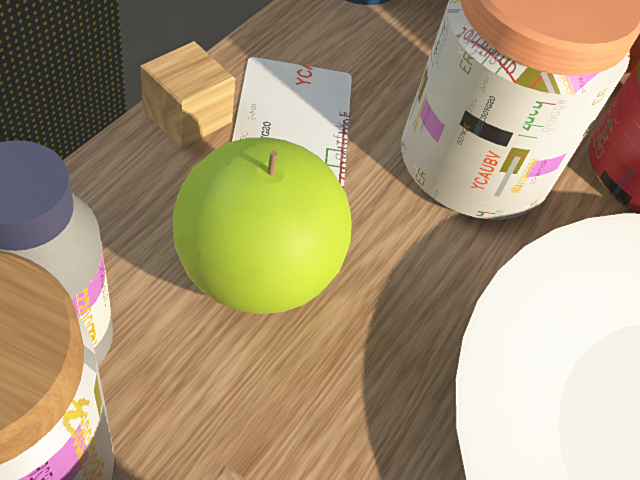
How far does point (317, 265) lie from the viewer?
26.8 centimetres

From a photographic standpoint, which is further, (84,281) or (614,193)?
(614,193)

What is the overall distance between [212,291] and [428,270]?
10.2 centimetres

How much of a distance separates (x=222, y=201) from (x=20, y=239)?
72mm

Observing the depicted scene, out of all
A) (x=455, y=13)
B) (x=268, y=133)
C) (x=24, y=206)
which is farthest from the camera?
(x=268, y=133)

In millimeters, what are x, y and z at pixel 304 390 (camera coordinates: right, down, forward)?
(-6, 57, 287)

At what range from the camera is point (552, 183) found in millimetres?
340

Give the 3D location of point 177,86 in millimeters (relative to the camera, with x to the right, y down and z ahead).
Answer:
(-62, -67, 329)

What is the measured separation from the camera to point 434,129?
0.32m

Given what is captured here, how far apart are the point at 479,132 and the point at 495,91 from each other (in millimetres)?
22

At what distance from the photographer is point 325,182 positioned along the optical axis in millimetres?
273

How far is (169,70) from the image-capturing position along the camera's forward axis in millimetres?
334

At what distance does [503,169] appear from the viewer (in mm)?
316

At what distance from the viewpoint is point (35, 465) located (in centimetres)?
18.3

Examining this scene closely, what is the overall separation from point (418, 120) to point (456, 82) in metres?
0.04

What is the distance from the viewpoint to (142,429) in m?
0.27

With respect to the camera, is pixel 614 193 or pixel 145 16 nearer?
pixel 614 193
